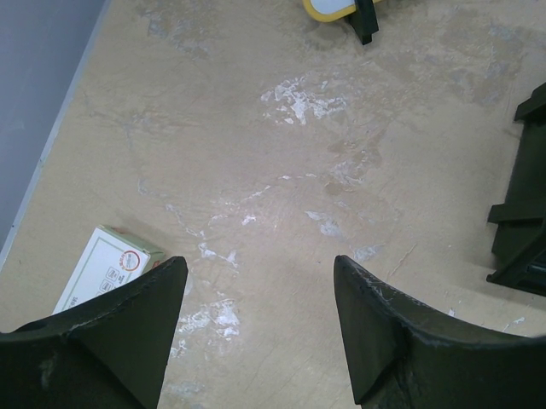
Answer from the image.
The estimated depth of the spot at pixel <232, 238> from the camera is 30 cm.
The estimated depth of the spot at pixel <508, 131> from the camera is 28 cm.
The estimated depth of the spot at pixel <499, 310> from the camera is 27 cm.
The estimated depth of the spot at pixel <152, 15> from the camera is 33 cm.
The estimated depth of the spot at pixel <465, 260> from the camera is 28 cm.
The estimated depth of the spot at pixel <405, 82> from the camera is 30 cm.
